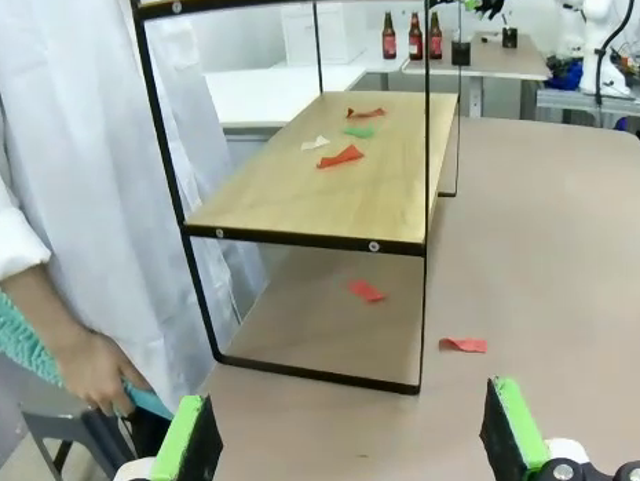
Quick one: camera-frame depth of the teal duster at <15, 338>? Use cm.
60.4
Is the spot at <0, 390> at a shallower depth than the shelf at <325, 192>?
No.
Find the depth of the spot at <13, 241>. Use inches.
18.8
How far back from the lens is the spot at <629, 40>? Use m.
2.312
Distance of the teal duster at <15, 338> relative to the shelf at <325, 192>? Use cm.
49.6
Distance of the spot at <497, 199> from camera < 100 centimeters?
Yes.
